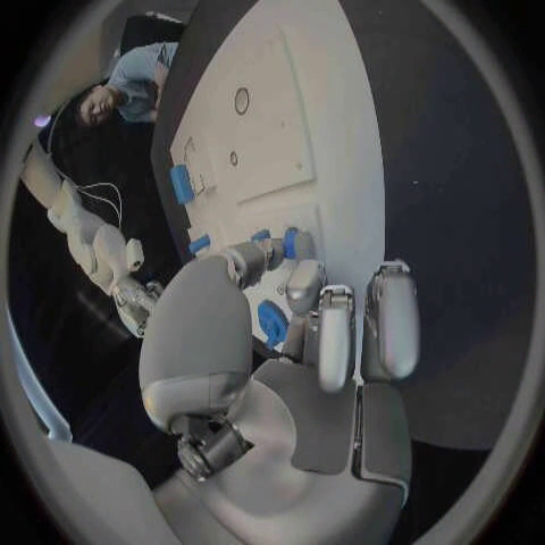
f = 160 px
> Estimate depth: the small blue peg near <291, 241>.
It's about 132 mm away.
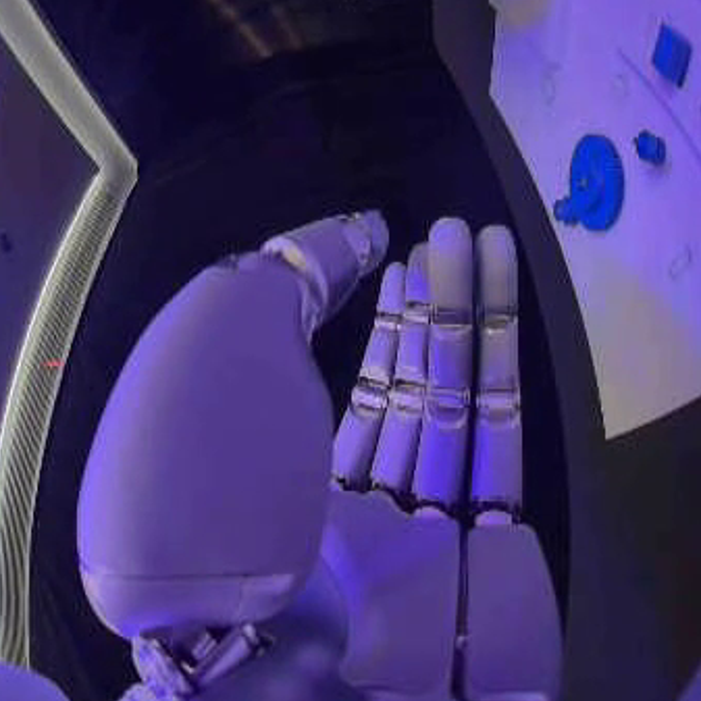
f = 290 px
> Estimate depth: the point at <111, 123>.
It's about 1171 mm away.
